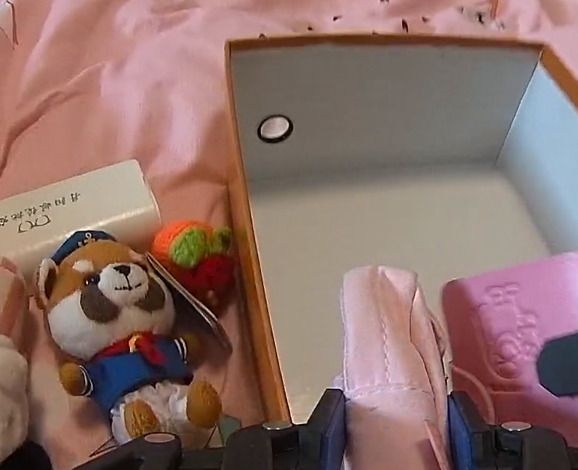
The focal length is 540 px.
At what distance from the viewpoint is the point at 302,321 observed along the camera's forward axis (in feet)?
1.053

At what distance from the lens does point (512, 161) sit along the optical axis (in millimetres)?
388

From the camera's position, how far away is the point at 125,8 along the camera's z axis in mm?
471

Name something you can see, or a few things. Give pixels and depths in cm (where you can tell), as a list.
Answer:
- pale pink cloth pouch [390,342]: 15.0 cm
- white carton [36,225]: 30.2 cm
- notebook [539,327]
- knitted strawberry [197,255]: 28.7 cm
- red panda plush [124,327]: 24.9 cm
- pink bedcover [109,7]: 47.2 cm

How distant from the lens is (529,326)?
0.163 metres

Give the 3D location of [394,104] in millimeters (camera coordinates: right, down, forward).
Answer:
(68, -87, 350)

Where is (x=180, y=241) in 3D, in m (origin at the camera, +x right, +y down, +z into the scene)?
(-0.059, 0.003, 0.289)

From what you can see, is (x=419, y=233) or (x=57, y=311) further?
(x=419, y=233)

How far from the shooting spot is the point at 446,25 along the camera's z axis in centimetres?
51.8

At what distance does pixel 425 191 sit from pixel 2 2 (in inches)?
17.31

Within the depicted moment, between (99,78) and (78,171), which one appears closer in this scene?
(78,171)

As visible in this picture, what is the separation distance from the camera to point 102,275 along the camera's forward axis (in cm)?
25.5

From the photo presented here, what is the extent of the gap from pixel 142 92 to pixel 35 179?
0.333 ft

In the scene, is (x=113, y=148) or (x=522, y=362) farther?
(x=113, y=148)

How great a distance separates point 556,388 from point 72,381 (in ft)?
0.658

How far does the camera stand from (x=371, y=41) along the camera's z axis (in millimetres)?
307

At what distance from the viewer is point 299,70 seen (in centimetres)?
31.6
